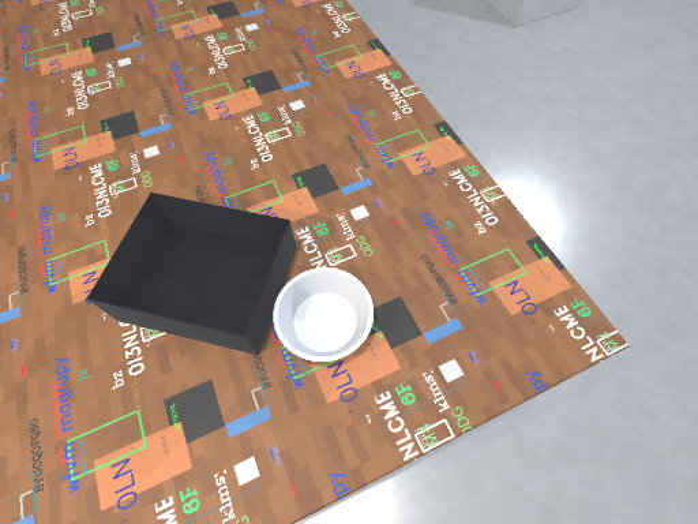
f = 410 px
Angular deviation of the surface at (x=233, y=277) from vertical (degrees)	90°
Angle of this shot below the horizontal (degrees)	61°
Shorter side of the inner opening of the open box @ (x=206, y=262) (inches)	5.3 inches
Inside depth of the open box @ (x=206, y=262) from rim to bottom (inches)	2.3 inches
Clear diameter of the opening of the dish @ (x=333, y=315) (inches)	3.8 inches
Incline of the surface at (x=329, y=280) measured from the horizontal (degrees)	64°
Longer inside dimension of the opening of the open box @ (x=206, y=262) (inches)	6.5 inches
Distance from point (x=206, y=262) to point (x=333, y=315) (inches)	6.7 inches
